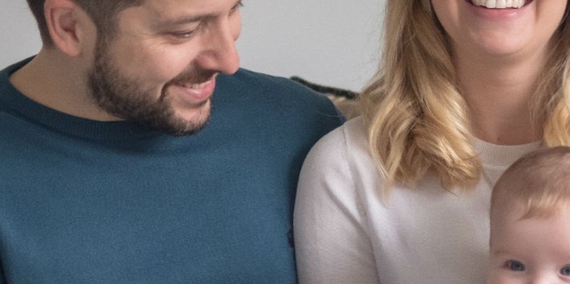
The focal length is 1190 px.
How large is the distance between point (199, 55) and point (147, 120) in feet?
0.48

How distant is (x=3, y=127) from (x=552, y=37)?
0.98 metres

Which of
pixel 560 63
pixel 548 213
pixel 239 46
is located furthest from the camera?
pixel 239 46

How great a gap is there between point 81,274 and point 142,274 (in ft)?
0.35

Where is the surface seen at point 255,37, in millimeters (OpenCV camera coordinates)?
(-79, -281, 3199)

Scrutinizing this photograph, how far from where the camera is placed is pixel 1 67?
3183 millimetres

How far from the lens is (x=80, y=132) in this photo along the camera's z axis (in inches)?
81.1

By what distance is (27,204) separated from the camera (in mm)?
1989

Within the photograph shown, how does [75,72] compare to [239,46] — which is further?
[239,46]

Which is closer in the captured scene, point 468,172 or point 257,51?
point 468,172

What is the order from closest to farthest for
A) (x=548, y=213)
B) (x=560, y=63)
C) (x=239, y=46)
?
(x=548, y=213), (x=560, y=63), (x=239, y=46)

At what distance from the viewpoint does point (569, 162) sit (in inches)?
72.5

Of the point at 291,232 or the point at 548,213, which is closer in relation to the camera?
the point at 548,213

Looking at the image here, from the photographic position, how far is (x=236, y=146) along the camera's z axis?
2.18 m

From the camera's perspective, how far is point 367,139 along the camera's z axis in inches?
85.9

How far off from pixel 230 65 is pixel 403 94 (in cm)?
37

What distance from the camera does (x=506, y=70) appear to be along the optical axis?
2100 mm

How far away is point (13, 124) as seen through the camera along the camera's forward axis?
6.72ft

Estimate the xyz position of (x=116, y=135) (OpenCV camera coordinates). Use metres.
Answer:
(-0.29, -0.01, 2.08)

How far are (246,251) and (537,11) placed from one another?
663 millimetres

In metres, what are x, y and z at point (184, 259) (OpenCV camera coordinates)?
(-0.17, 0.20, 2.08)

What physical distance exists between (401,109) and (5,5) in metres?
1.40

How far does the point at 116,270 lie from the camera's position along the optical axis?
2.03m
